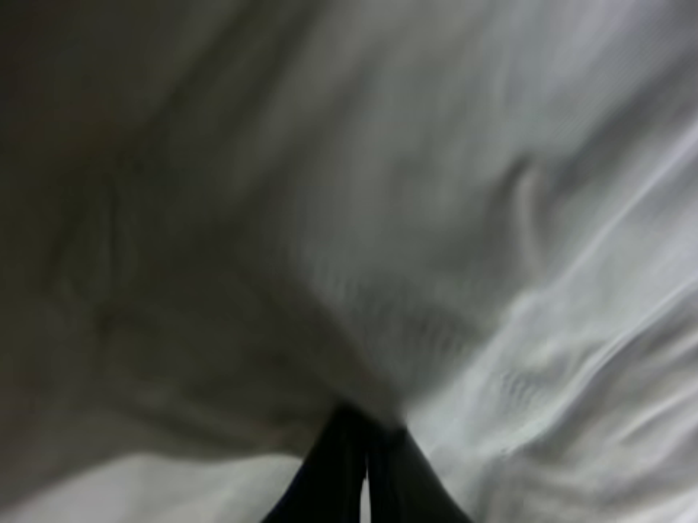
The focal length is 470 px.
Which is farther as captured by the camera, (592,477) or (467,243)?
(592,477)

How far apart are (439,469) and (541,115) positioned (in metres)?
0.075

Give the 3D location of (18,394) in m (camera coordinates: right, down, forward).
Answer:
(-0.055, 0.022, 0.080)

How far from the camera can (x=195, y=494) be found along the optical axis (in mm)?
95

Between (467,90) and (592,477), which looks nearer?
(467,90)

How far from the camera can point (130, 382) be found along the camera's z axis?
0.271ft

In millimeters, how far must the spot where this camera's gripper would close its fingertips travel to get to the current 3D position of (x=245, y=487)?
26

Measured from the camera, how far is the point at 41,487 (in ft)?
0.292

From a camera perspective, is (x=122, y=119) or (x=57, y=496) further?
(x=57, y=496)

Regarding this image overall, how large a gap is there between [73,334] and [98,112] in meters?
0.036

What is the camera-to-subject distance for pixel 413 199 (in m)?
0.077

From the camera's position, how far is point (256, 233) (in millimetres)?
75

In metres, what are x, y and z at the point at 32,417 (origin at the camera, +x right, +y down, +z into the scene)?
(-0.054, 0.027, 0.082)

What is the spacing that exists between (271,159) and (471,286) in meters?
0.042

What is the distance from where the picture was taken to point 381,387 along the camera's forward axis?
0.090 metres

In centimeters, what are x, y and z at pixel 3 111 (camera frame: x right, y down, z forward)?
(-4.5, -2.0, 6.2)

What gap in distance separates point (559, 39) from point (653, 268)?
1.94 inches

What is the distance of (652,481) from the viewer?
0.358 feet

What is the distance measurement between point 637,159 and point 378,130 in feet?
0.152

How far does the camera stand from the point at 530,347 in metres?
0.092

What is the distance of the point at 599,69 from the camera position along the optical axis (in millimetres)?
71

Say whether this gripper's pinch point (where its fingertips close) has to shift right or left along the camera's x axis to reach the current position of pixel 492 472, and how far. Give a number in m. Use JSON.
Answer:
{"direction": "right", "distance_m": 0.030}

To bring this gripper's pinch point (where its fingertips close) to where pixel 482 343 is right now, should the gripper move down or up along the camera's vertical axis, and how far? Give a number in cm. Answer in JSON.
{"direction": "up", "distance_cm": 1.8}

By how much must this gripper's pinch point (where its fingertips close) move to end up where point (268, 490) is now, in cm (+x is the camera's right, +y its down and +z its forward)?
(-1.9, 1.4, 0.3)
